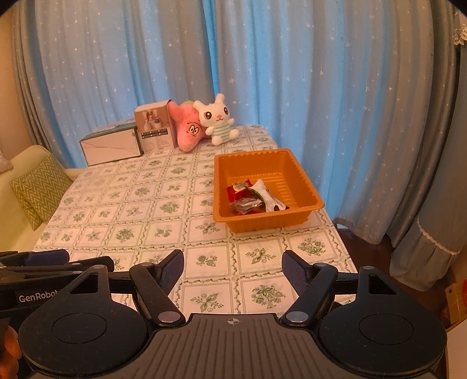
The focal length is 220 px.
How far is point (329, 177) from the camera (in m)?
1.091
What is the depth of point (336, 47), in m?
0.670
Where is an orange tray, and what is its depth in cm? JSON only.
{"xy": [286, 180], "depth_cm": 58.1}
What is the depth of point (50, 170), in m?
1.084
